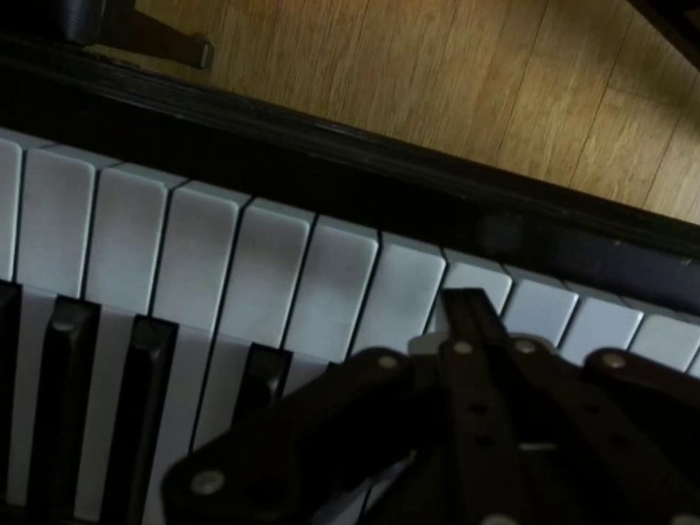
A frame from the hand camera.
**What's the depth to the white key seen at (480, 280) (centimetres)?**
~18.0 cm

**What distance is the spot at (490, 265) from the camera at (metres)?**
~0.188 m

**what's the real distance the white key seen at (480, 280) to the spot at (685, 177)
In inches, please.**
~35.8 in

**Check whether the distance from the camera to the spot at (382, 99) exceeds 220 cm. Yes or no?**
No

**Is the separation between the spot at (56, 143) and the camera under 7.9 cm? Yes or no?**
No

